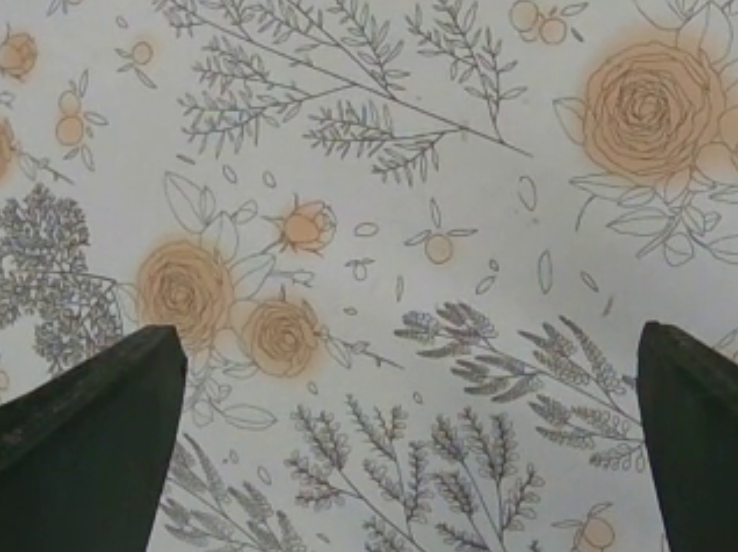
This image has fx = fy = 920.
Q: Measure the straight-line distance from the floral tablecloth located at x=439, y=10 to the spot at pixel x=546, y=330.
A: 0.105 m
Q: Is it the case that the spot at pixel x=664, y=390 lies farther from the camera than the spot at pixel x=391, y=439? Answer yes or no.
A: no
Q: What distance separates the spot at pixel x=154, y=444 from the camera?
A: 0.137 m
Q: Please report the distance between the lens and the floral tablecloth located at x=439, y=10.
A: 0.283 m
Q: Distance of the spot at pixel x=546, y=330 from the lens?
A: 0.277 m
